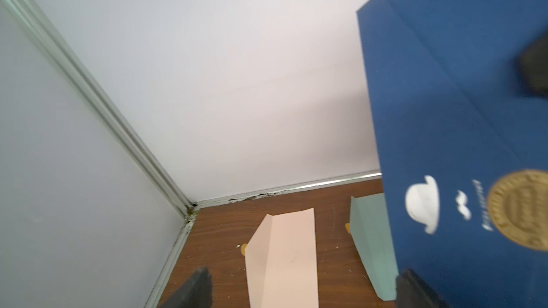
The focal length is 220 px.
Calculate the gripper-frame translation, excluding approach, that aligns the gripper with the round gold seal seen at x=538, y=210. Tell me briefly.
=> Move 0.079 metres to the right and 0.036 metres up.
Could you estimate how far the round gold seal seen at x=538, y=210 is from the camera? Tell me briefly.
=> Close to 0.074 metres.
